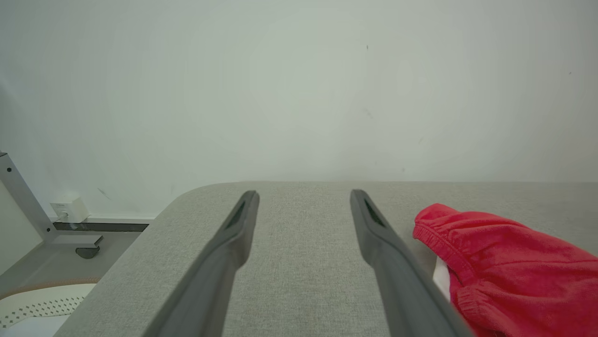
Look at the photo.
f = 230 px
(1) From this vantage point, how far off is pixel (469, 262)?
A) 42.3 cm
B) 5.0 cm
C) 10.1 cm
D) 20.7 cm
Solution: D
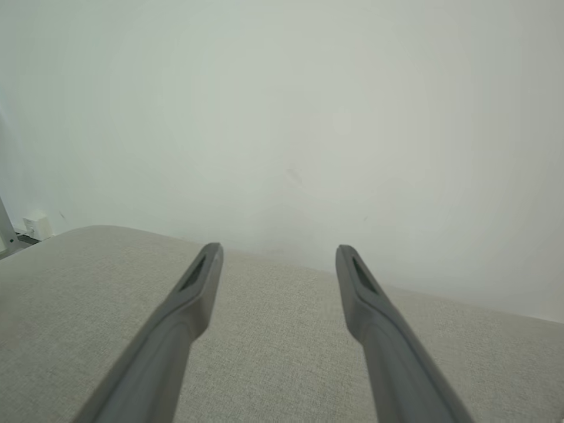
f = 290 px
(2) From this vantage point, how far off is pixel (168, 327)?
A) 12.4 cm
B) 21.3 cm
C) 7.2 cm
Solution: C
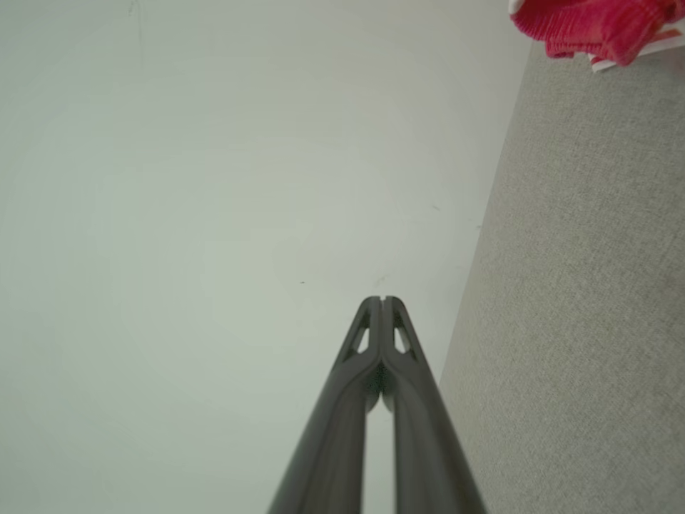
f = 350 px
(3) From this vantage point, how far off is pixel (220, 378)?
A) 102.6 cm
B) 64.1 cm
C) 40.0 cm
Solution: B
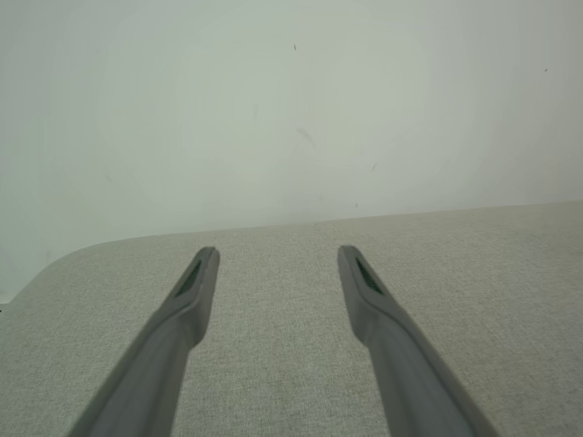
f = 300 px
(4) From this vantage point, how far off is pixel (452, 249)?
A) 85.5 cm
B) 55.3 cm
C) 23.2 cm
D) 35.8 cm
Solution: D
